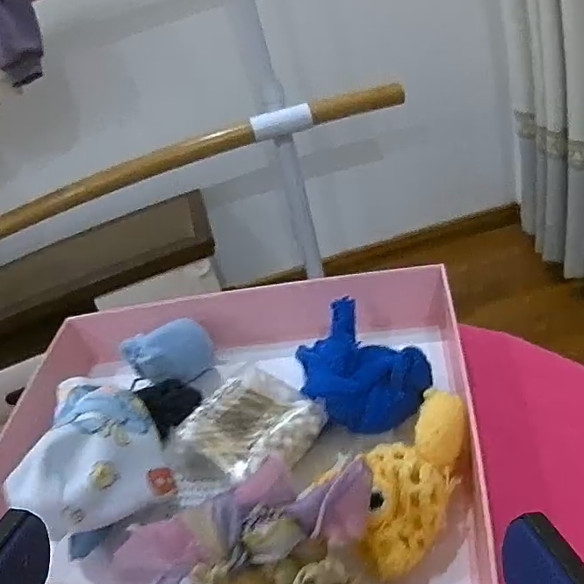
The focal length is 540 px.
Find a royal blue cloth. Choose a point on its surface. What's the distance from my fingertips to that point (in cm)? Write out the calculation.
Where the fingertips would meet: pixel (276, 512), depth: about 12.9 cm
Royal blue cloth: pixel (363, 372), depth: about 29.1 cm
Forward = object depth - fingertip depth = 29.1 - 12.9 = 16.2 cm
Right of the fingertips: about 4.8 cm
Down from the fingertips: about -3.1 cm
Total distance = sqrt(forward^2 + right^2 + down^2) = sqrt(16.2^2 + 4.8^2 + (-3.1)^2) = 17.2 cm
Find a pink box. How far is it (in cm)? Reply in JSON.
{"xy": [481, 517], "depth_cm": 21.4}
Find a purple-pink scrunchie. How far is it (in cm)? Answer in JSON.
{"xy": [244, 526], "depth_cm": 22.7}
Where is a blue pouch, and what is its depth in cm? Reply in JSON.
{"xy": [169, 346], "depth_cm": 35.8}
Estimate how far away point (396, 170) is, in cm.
157.8
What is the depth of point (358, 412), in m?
0.294
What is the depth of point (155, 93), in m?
1.278
